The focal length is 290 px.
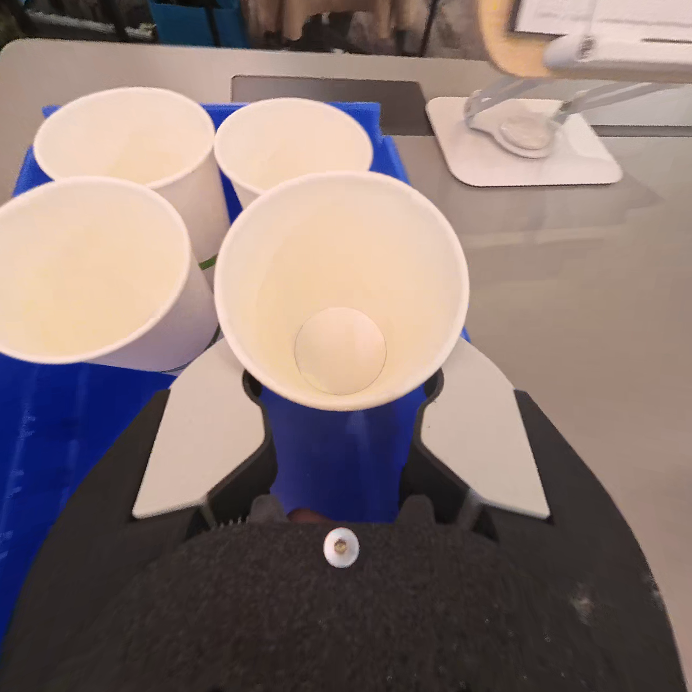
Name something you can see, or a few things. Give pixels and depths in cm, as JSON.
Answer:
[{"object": "dark mat", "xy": [325, 93], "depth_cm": 38.2}, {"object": "blue bin", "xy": [74, 430], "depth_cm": 15.4}]

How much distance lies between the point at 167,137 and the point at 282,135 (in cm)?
6.5

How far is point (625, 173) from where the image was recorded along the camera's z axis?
1.220ft

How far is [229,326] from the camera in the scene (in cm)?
9.3

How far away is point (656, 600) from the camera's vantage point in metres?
0.046

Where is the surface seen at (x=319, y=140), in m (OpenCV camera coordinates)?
(-0.017, -0.128, 0.182)

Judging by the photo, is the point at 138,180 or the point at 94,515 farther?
the point at 138,180

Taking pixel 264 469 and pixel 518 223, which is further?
pixel 518 223

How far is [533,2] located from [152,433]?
32.8 centimetres

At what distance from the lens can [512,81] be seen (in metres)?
0.289

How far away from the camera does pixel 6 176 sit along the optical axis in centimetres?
28.1

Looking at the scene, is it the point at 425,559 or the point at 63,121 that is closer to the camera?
the point at 425,559

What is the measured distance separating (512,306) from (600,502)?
0.823 feet

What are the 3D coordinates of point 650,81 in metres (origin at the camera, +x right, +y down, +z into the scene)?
(0.254, -0.221, 0.242)

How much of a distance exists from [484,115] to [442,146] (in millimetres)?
90

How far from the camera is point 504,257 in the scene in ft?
0.981

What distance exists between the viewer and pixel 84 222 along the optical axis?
133mm

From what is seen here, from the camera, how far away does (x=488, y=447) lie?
0.231 feet
